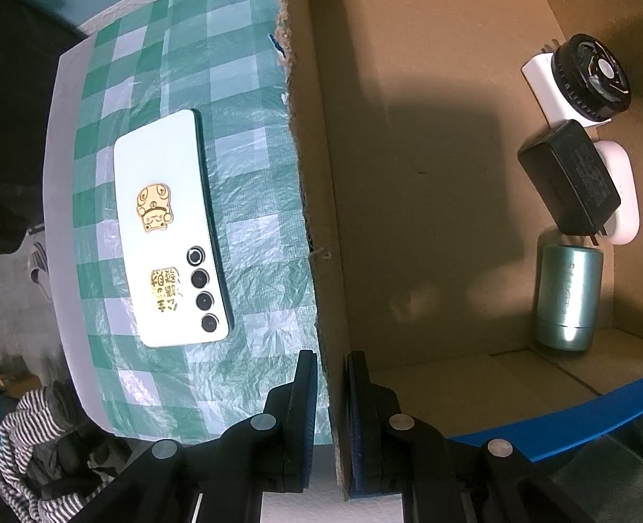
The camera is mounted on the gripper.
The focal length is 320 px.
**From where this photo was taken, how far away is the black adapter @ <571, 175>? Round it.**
Approximately 14 cm

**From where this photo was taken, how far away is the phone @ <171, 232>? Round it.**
Approximately 20 cm

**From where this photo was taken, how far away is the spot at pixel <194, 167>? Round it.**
Approximately 20 cm

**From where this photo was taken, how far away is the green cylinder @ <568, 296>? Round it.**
Approximately 15 cm

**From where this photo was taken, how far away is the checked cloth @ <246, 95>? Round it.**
Approximately 19 cm

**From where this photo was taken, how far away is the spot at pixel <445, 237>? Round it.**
Approximately 19 cm

